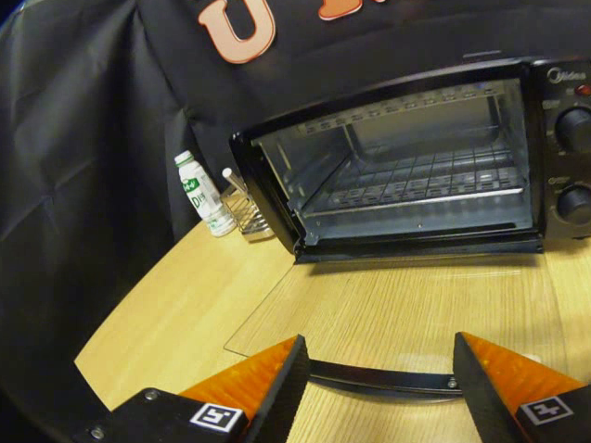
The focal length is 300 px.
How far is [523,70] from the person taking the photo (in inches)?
5.05

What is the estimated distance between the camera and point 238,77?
31.32 inches

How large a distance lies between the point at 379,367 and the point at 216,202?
438 millimetres

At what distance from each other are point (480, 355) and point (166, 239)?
41.12 inches

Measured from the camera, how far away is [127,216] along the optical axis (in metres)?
0.889

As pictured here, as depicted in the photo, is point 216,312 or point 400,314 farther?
point 216,312

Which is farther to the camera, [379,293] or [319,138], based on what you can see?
[319,138]

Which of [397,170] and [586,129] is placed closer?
[586,129]

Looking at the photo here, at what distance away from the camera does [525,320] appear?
169mm

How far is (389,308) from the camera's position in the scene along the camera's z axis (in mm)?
252

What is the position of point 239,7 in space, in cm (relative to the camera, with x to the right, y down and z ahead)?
(-21.3, -67.0, 63.9)

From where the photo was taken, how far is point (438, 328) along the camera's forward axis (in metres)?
0.209

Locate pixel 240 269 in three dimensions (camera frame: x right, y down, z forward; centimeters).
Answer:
(-8.3, 7.9, 43.8)

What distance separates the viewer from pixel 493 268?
0.741 feet

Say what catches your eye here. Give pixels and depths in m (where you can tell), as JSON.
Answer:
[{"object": "black toaster oven", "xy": [570, 149], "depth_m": 0.135}, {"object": "metal rack", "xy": [245, 209], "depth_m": 0.542}, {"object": "small white bottle", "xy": [201, 194], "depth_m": 0.541}, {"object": "wire rack", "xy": [421, 186]}]

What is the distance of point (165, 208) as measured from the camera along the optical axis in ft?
3.273

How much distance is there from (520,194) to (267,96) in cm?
75.0

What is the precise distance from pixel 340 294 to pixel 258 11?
81.3 centimetres
